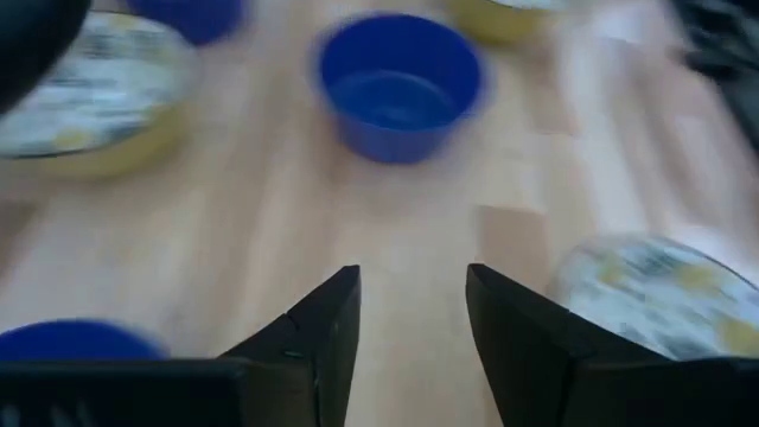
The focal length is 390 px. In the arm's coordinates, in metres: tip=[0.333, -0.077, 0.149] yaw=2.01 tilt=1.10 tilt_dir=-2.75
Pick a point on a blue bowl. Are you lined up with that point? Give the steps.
Blue bowl: pixel (399, 64)
Where the gripper would land if lowered vertically: (379, 407)
Error right in the image ≈ 0.006 m
Error up in the image ≈ 0.235 m
Image right, in the arm's axes = (cos(yaw), sin(yaw)) = (cos(2.01), sin(2.01)) = (-0.425, 0.905)
Image up, in the arm's axes = (-sin(yaw), cos(yaw)) = (-0.905, -0.425)
Move = error right × image right + error up × image up = 0.006 × (-0.425, 0.905) + 0.235 × (-0.905, -0.425) = (-0.215, -0.094) m
Target = tip + move = (0.333, -0.077) + (-0.215, -0.094) = (0.118, -0.171) m
Length of the move = √((-0.215)² + (-0.094)²) = 0.235 m
Lined up (within 0.02 m)? 0.235 ≥ 0.02, so no
